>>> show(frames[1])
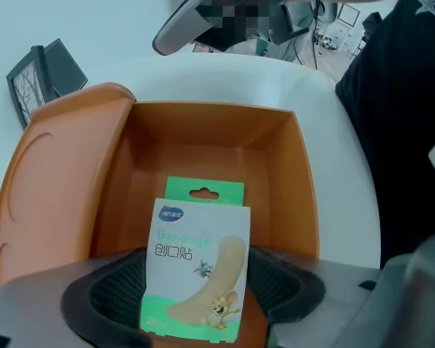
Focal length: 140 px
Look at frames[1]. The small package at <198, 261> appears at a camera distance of 8cm.
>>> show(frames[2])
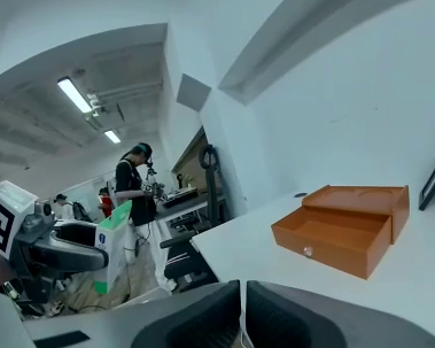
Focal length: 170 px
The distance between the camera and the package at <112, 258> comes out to 19cm.
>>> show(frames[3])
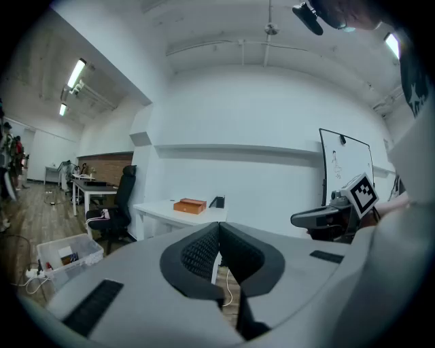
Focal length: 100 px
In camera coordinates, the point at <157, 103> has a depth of 142cm.
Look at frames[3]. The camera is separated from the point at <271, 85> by 130cm.
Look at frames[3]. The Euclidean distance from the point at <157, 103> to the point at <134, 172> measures 123cm.
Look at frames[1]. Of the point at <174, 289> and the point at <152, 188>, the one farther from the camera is the point at <152, 188>.
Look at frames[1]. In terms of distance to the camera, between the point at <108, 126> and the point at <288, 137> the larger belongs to the point at <288, 137>.
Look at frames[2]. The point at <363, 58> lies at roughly 45cm from the camera.
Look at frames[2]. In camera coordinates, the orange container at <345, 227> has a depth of 34cm.
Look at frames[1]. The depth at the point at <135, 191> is 14cm.
